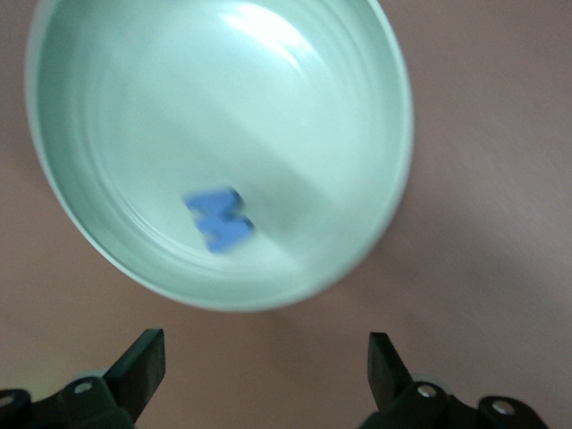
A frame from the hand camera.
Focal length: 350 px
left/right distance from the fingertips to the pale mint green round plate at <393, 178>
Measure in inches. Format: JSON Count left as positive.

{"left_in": -2.4}

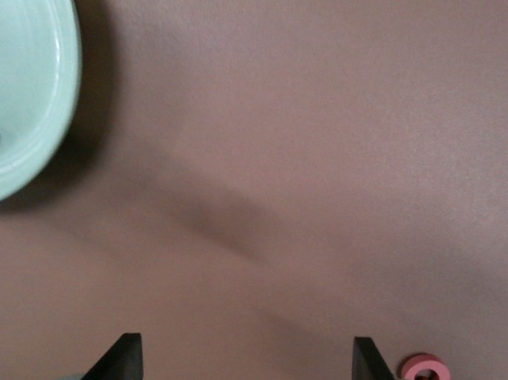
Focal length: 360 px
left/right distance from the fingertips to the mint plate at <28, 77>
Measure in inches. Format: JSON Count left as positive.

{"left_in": 5.2}

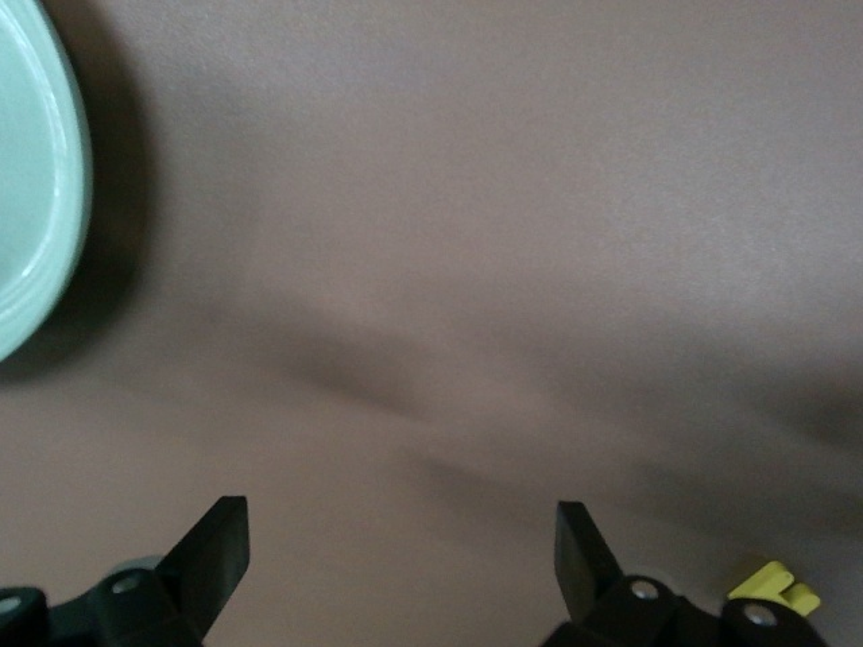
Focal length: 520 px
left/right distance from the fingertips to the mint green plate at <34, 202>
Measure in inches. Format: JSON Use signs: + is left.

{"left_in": 5.7}

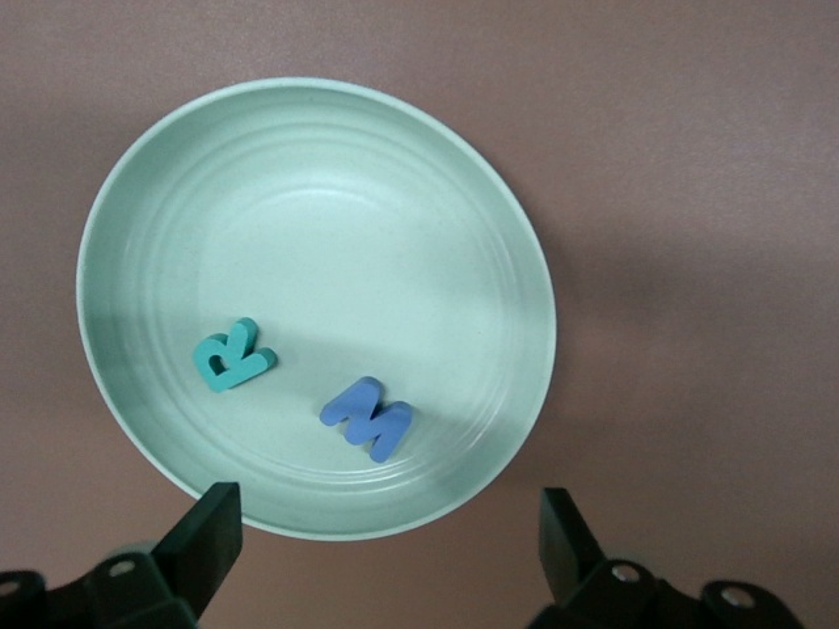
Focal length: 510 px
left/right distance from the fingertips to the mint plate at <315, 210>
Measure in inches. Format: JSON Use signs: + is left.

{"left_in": 1.4}

